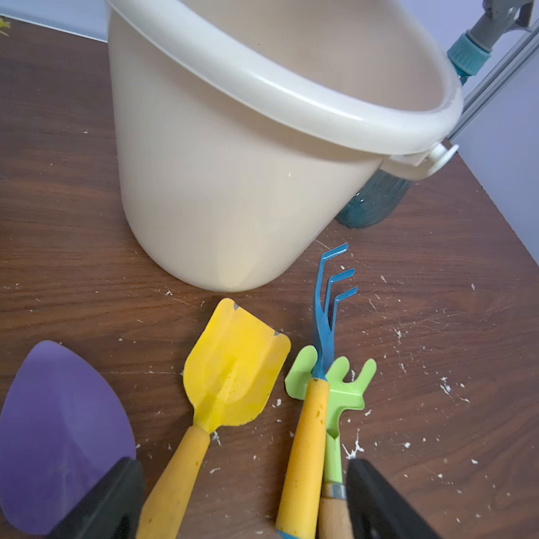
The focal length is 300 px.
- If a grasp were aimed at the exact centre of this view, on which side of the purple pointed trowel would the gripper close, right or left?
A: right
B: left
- A
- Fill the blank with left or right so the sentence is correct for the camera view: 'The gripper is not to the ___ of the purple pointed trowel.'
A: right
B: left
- B
